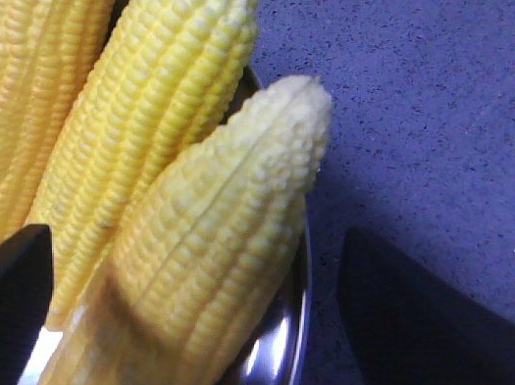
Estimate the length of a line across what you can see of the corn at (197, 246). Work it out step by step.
True size ≈ 4.4 cm
Opposite edges: (132, 209), (277, 292)
Apparent size = √((277 − 132)² + (292 − 209)²) = 167 px
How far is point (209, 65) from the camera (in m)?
0.133
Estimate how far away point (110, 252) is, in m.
0.138
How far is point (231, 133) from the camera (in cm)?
11.1
